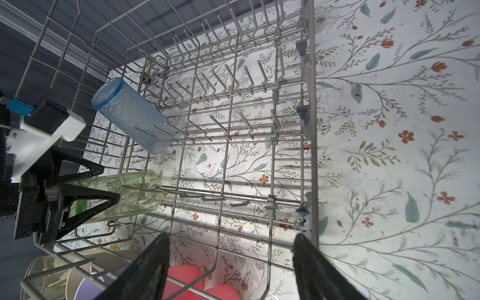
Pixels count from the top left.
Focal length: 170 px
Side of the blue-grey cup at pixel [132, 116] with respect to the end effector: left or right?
Left.

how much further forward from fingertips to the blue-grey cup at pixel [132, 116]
23.2 cm.

